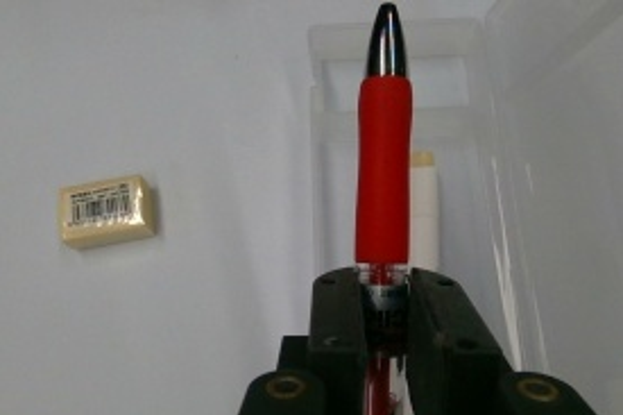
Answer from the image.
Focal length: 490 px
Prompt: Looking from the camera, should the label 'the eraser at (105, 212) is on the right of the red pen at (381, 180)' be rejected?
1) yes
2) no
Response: 1

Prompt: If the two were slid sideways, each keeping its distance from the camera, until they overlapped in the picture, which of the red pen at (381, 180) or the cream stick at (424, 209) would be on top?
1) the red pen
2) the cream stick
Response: 1

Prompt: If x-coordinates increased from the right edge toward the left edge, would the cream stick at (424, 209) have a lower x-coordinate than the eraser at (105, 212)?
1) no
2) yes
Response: 2

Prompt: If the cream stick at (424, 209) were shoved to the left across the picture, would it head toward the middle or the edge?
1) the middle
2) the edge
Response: 1

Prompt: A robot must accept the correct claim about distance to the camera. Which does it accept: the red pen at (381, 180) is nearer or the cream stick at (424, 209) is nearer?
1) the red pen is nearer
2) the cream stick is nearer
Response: 1

